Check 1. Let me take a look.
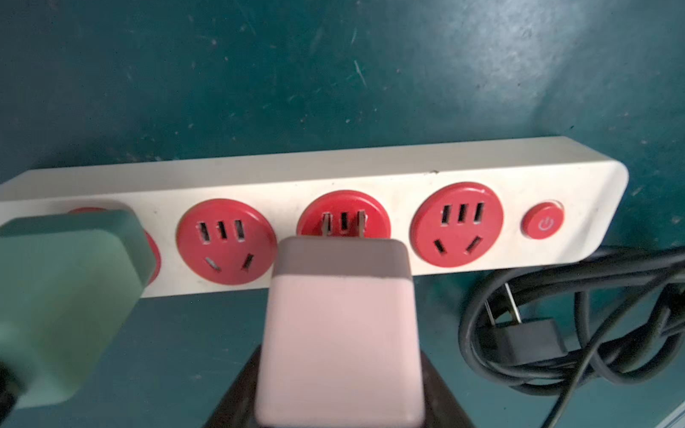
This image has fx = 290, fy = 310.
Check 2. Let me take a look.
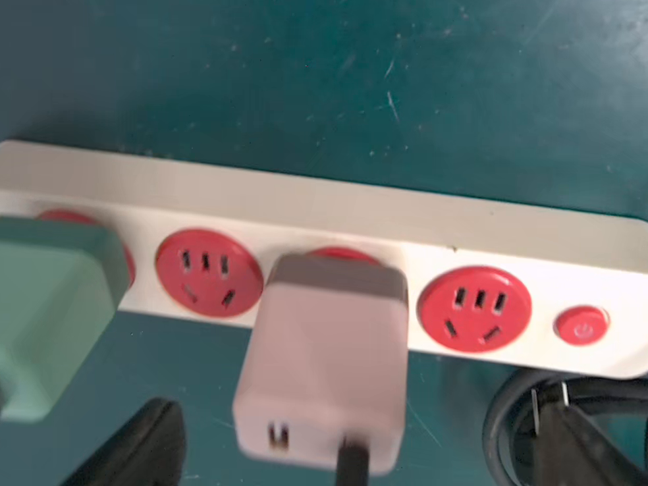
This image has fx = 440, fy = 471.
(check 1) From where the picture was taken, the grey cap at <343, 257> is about 0.082 metres away.
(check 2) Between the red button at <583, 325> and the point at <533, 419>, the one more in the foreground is the red button at <583, 325>.
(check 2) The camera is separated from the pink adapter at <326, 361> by 0.120 metres.
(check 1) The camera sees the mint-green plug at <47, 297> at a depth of 0.067 metres.
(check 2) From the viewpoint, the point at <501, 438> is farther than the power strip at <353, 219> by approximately 0.058 metres.
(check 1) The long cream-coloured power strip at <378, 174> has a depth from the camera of 0.103 metres.
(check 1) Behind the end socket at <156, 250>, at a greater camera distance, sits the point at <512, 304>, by 0.051 metres.
